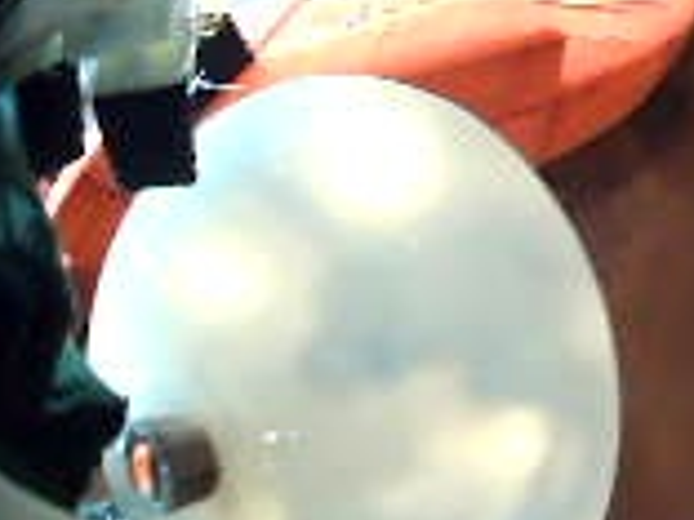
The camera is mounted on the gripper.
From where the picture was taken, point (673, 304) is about 70.9 cm away.
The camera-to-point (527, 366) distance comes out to 28.2 cm.
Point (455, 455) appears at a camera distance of 29.2 cm.
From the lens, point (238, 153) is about 54.8 cm away.
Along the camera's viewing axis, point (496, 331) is 30.6 cm out.
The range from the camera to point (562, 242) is 29.7 cm.
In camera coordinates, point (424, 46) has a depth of 63.1 cm.
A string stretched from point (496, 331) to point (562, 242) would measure 12.1 cm.
